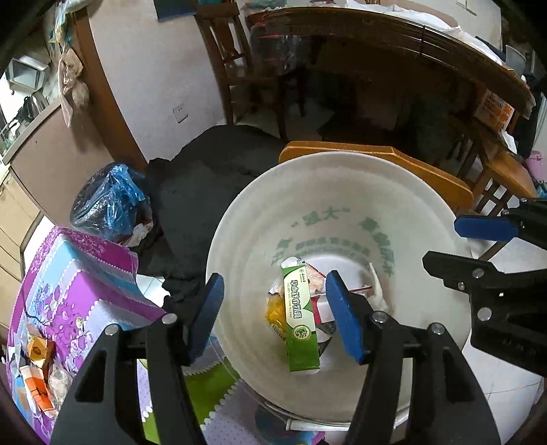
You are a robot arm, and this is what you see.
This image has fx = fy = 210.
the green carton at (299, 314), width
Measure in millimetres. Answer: 35 millimetres
